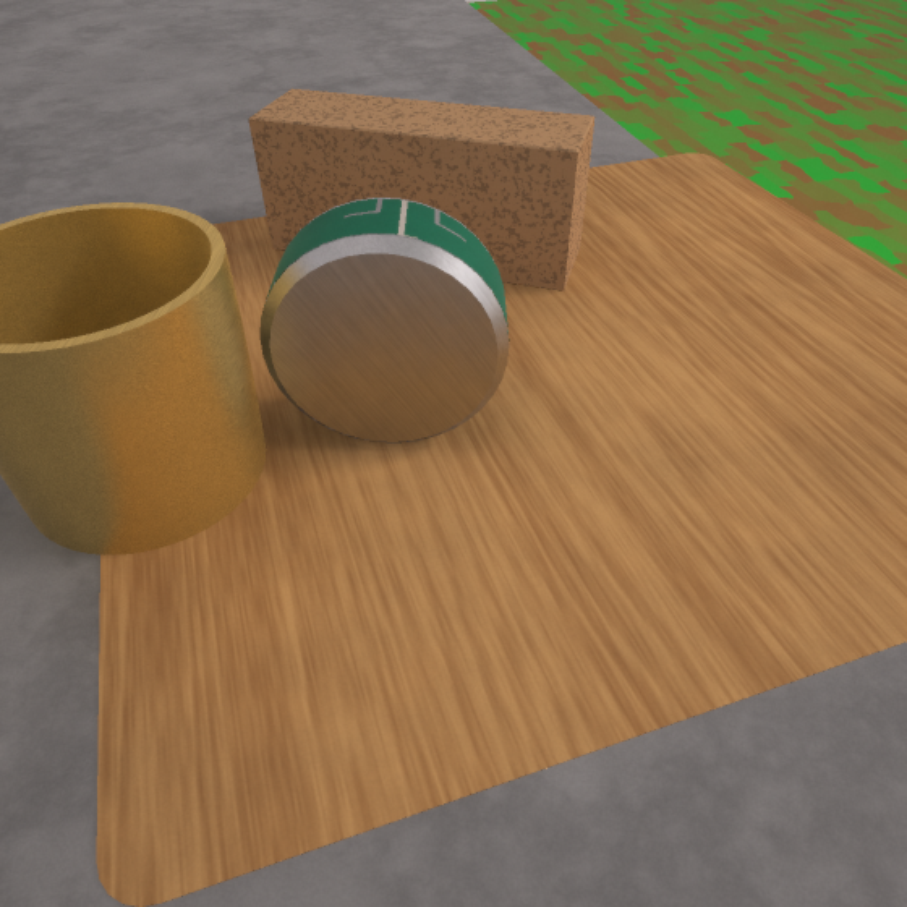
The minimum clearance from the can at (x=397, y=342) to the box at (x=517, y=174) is 88 millimetres.
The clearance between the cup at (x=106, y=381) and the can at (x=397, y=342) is 5 millimetres.
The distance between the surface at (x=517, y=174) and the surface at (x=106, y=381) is 210 millimetres.
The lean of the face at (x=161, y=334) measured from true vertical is 0°.
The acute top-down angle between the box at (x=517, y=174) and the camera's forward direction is 73°.
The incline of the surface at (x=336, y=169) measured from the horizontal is 90°.
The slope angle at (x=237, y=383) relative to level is 89°.
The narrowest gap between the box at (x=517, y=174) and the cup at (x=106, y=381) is 121 millimetres.
